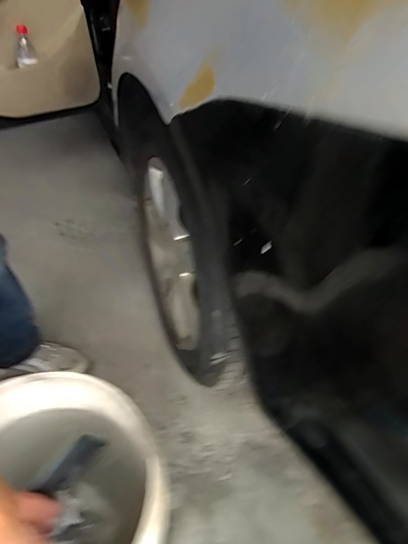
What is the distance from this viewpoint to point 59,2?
1127mm

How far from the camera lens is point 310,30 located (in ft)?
0.851

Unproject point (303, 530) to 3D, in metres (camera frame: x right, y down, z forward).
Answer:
(0.183, 0.475, 0.673)

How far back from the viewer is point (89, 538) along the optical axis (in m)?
0.470

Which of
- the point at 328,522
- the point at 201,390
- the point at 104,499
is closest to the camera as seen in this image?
the point at 104,499

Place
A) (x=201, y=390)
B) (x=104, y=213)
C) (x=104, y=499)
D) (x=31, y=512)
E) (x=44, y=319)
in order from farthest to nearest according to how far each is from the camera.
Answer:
(x=104, y=213), (x=44, y=319), (x=201, y=390), (x=104, y=499), (x=31, y=512)

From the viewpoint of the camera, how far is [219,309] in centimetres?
57.5

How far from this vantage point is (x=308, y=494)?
0.717m

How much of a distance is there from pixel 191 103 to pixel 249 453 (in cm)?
68.2

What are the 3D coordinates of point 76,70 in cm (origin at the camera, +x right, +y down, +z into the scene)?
(-44.0, -69.9, 127.0)

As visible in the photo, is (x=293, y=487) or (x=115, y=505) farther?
(x=293, y=487)

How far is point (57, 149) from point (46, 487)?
1.590m

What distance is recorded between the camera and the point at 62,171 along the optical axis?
1661 mm

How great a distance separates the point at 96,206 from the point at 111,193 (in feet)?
0.386

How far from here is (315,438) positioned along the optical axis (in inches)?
17.30

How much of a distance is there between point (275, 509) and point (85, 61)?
56.04 inches

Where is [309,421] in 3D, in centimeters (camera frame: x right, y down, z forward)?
(12.7, 18.1, 44.4)

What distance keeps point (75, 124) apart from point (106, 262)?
956 millimetres

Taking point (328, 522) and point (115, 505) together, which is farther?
point (328, 522)

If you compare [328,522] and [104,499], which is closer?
[104,499]

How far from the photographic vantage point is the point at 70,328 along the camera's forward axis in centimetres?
105.7

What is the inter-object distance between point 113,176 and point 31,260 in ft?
2.186

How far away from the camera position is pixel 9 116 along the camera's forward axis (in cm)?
121.6
